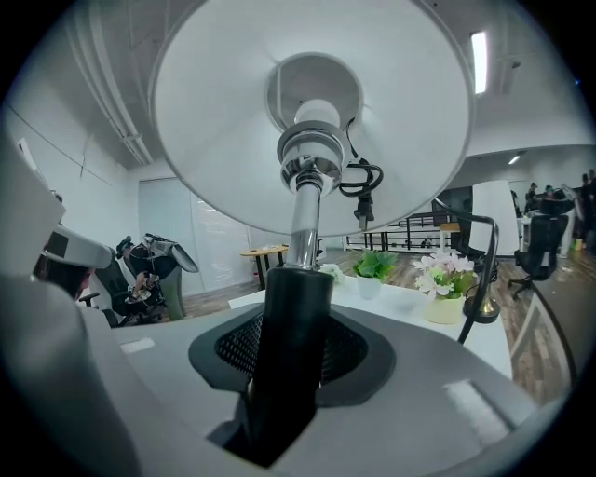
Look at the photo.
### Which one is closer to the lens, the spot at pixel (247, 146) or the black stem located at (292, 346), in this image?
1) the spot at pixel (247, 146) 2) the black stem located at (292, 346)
2

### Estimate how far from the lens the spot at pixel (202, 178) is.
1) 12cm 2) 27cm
1

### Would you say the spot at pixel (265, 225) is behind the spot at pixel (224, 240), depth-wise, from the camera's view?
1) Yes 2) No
2

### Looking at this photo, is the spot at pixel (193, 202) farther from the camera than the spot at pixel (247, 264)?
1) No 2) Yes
1

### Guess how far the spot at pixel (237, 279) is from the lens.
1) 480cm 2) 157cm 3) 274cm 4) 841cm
3

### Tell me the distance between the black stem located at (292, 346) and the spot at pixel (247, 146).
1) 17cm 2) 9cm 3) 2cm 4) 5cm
1

